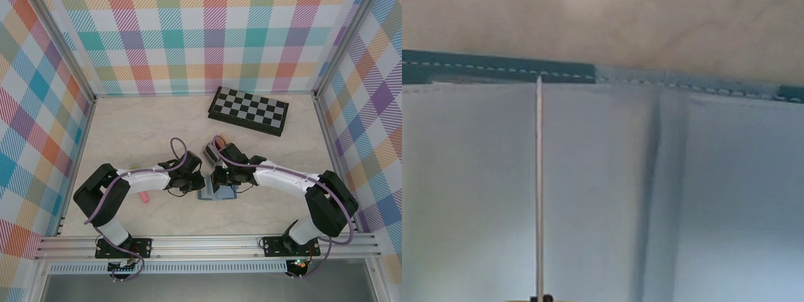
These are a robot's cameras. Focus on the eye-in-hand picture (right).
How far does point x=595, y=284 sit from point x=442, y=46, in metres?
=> Approximately 0.08 metres.
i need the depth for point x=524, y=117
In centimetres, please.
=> Approximately 14 centimetres.
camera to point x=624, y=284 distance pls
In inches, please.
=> Approximately 6 inches.
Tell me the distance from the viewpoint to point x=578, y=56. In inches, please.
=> Approximately 6 inches.
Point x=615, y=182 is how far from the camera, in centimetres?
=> Approximately 14 centimetres.
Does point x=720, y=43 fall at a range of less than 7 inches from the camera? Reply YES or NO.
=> YES.
